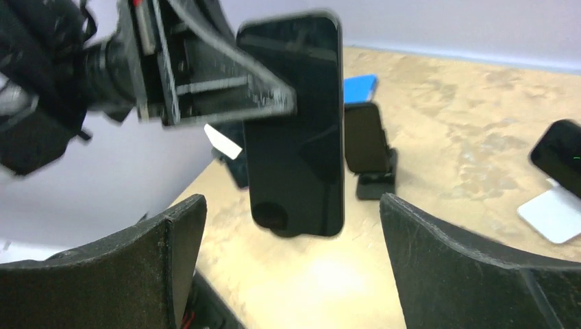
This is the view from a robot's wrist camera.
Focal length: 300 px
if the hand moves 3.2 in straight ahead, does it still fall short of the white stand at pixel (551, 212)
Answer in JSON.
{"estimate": true}
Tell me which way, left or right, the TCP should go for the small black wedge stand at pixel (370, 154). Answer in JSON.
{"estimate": "right"}
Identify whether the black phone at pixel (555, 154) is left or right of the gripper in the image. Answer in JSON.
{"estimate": "right"}
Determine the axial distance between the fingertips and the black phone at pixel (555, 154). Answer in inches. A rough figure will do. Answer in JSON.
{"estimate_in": 7}
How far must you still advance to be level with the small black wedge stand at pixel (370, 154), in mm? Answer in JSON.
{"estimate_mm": 251}
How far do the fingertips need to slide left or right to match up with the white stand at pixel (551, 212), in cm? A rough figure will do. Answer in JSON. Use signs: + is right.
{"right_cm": 36}
